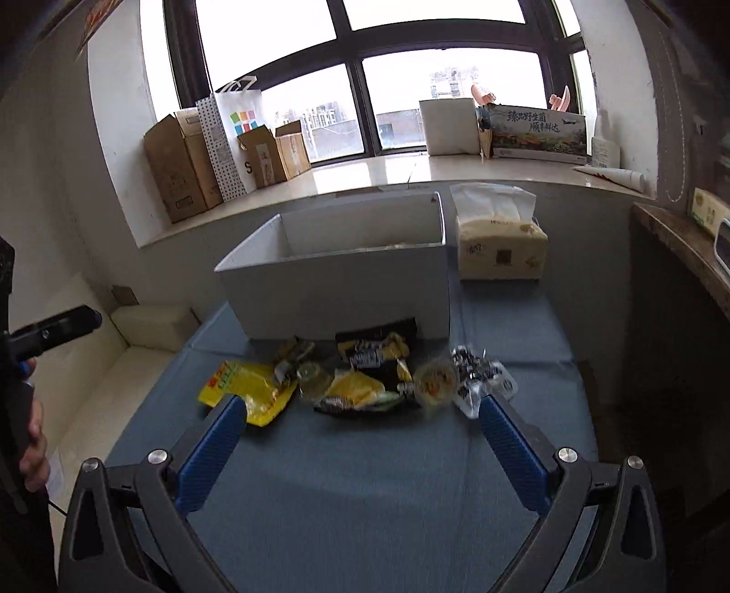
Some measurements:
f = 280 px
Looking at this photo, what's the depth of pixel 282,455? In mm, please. 241
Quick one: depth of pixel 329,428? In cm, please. 26
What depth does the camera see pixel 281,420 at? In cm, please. 28
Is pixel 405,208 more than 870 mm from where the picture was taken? no
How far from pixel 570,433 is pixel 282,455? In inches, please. 11
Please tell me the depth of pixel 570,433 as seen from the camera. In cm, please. 19
